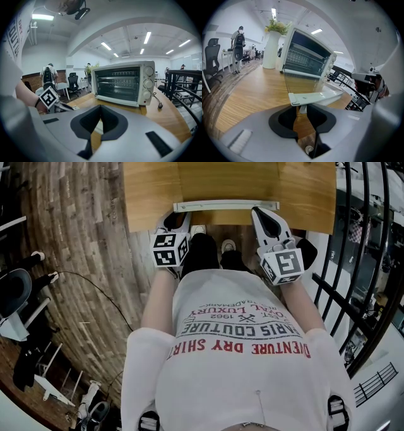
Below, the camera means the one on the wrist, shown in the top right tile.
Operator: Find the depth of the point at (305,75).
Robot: 13.0 in.
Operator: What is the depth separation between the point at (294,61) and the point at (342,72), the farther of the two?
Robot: 20.5 in.
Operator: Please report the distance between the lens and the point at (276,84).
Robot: 6.7 in.
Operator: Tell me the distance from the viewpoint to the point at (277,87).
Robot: 6.3 in.
